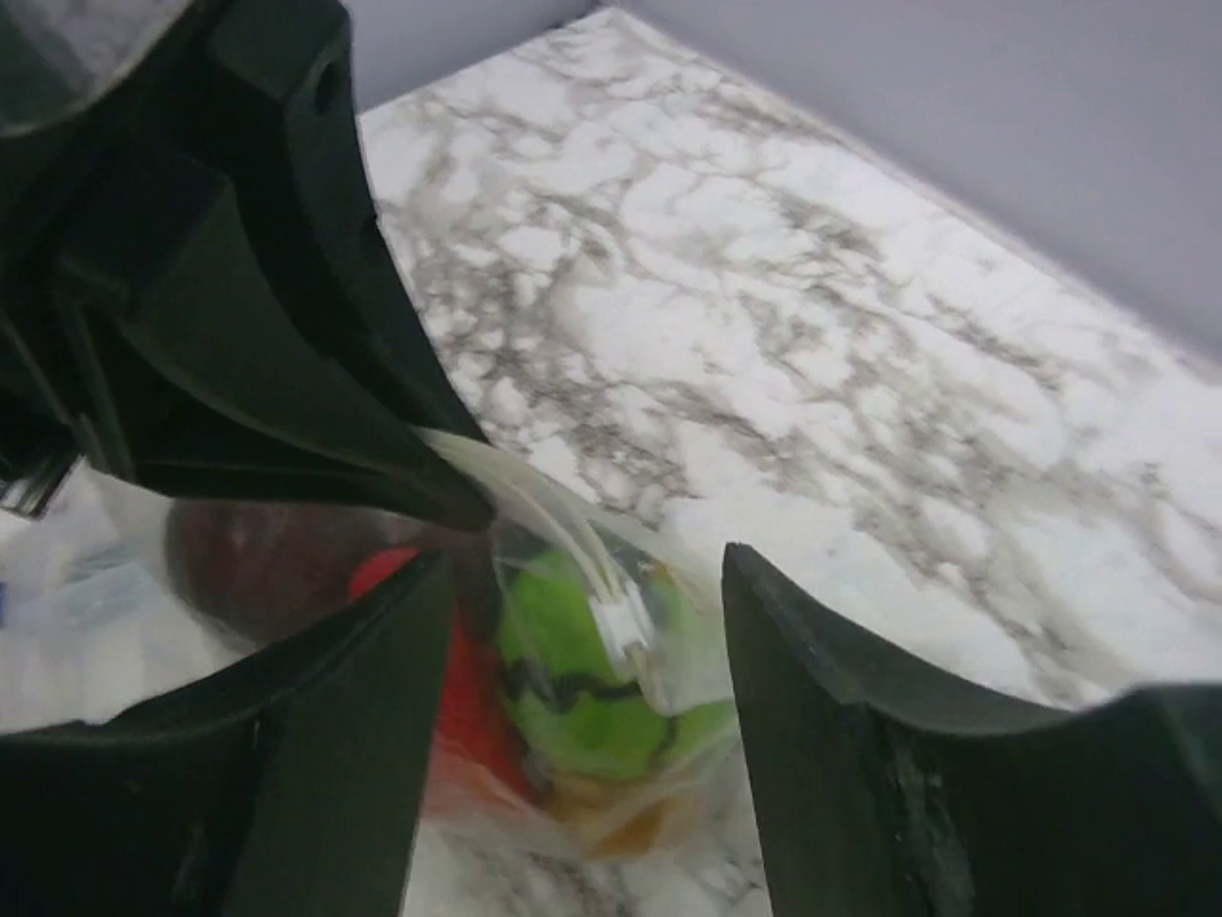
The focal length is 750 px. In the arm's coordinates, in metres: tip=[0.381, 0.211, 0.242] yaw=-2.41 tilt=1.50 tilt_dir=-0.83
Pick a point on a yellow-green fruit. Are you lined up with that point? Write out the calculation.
Yellow-green fruit: pixel (587, 721)
Spot straight below the gripper: (585, 561)
Offset right in the picture: about -0.010 m
Offset up in the picture: about -0.006 m
Picture right, in the arm's axes = (cos(yaw), sin(yaw)) = (cos(-2.41), sin(-2.41)) = (-0.744, -0.668)
Picture up, in the arm's axes = (-sin(yaw), cos(yaw)) = (0.668, -0.744)
Move = offset right * picture right + offset up * picture up = -0.010 * (-0.744, -0.668) + (-0.006) * (0.668, -0.744) = (0.003, 0.011) m
Target = tip + move = (0.381, 0.211) + (0.003, 0.011) = (0.384, 0.222) m
Distance to move = sqrt(0.003^2 + 0.011^2) = 0.011 m
Lined up (within 0.02 m)? 0.011 < 0.02, so yes
